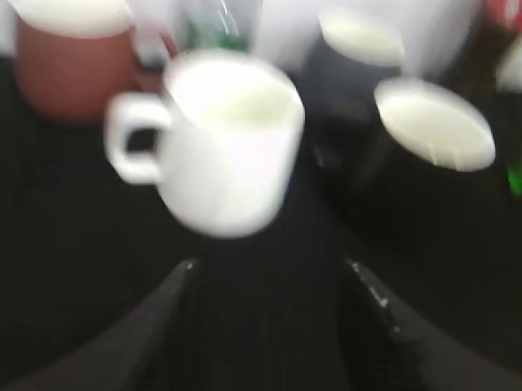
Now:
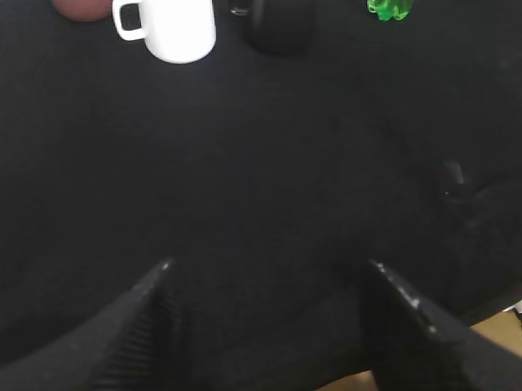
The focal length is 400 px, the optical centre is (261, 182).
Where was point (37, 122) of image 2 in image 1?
out of view
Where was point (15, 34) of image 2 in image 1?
out of view
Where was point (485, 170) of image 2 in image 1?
out of view
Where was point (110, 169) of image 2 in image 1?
out of view
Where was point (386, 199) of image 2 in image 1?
out of view
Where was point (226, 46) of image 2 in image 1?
[295, 207]
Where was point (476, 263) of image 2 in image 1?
out of view
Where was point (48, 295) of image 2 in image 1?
out of view
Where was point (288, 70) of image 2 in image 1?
[411, 281]
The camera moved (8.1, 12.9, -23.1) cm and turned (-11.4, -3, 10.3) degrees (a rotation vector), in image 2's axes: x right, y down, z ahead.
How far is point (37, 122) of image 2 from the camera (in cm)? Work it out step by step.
Match in image 1: out of view, so can't triangulate
Depth ≈ 42.5 cm
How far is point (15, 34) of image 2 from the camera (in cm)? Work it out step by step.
Match in image 1: out of view, so can't triangulate
Depth ≈ 51.0 cm
